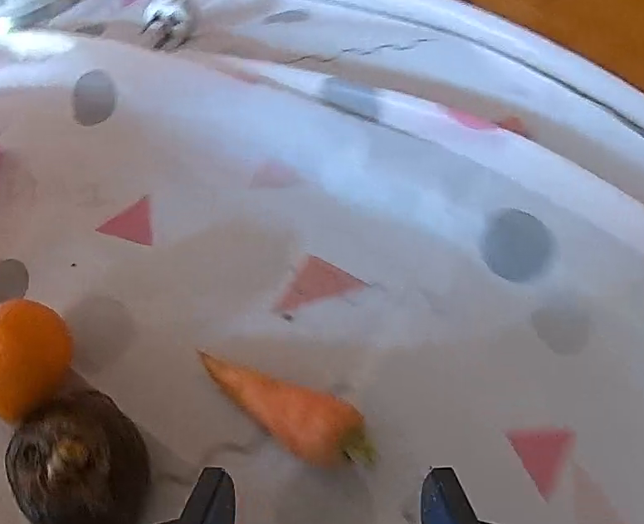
Give the depth of pixel (x=389, y=482) relative to the camera. Give it in meters. Digits only. -> 0.151
Give the depth of pixel (x=249, y=213) relative to the camera. Give it in meters. Digits only. -> 0.212
Give the depth of pixel (x=262, y=129) relative to the camera. Give it in meters. Digits only. -> 0.228
Give the depth of pixel (x=69, y=0) relative to the camera. Give it in meters. Digits only. -> 0.356
